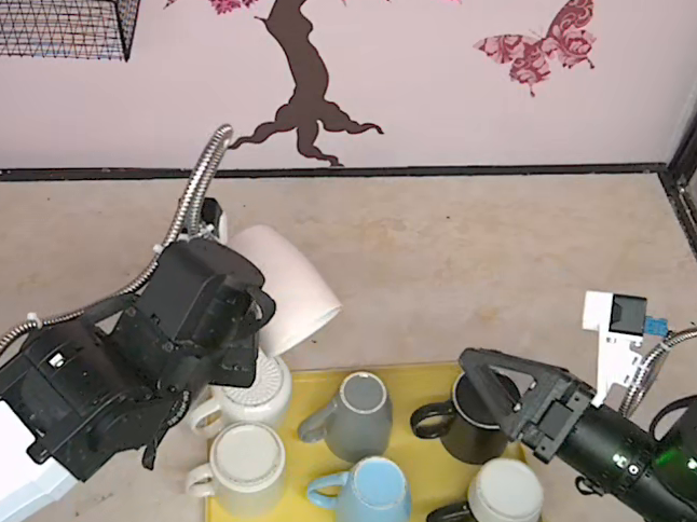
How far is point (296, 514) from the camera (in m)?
0.897
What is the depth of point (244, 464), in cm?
85.1
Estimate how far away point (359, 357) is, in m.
1.024
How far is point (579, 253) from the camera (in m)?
1.133
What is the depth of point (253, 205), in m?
1.198
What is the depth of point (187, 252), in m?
0.487
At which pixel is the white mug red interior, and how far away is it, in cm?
(244, 461), 85.1 cm
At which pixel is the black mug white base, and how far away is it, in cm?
(501, 513), 78.9 cm
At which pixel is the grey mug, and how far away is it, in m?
(354, 427), 0.880 m
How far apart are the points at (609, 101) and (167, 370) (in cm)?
96.4
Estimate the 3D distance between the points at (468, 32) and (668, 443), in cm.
71.4
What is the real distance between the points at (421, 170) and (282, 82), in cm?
26.5
